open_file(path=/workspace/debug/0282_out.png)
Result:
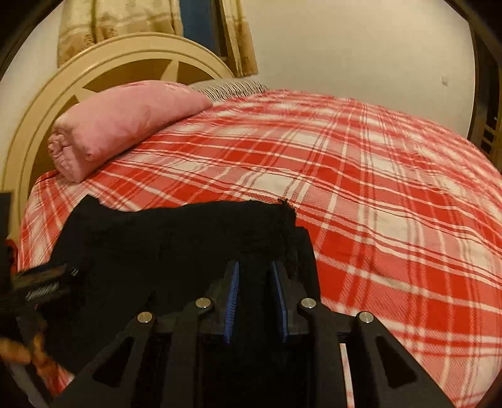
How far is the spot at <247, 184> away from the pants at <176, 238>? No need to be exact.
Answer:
It's about 6 in.
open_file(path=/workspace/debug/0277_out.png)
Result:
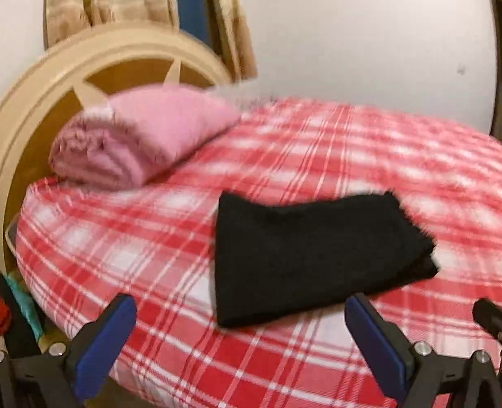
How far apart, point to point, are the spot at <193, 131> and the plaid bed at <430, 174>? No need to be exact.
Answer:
That's roughly 26 in.
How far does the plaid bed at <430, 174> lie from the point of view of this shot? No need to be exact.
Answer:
That's 22 in.
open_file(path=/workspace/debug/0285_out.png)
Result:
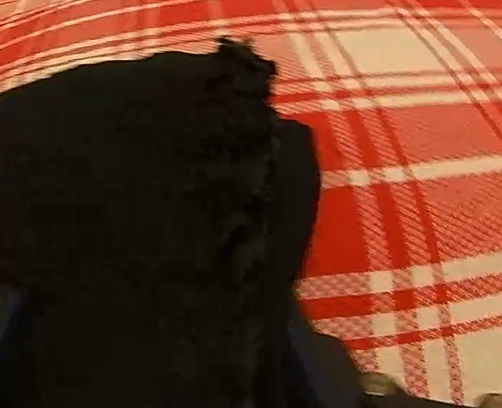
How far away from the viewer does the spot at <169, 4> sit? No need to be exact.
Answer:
11 in.
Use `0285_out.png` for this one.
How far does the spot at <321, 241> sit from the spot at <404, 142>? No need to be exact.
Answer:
Roughly 2 in in a straight line.
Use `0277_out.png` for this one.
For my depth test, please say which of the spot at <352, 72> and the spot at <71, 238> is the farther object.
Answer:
The spot at <352, 72> is farther.
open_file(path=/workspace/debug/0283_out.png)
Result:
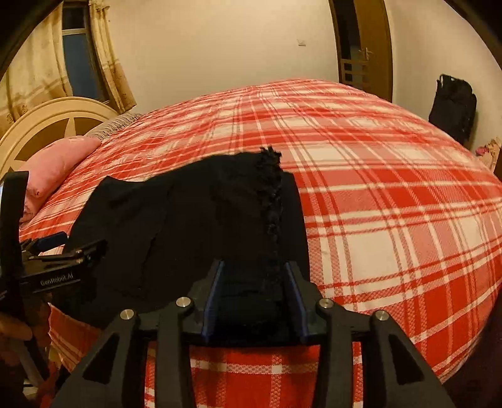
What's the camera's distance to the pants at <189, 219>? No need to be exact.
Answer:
About 7 in from the camera.
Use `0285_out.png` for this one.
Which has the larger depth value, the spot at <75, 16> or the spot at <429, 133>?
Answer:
That would be the spot at <75, 16>.
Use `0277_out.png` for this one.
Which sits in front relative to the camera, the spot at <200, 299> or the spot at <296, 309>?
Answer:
The spot at <296, 309> is closest.
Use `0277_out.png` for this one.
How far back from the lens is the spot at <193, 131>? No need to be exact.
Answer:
25 in or so.
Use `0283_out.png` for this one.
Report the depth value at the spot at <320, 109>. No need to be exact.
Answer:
Depth: 18 in.
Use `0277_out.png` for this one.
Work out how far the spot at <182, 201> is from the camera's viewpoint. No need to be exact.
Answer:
Roughly 19 in.
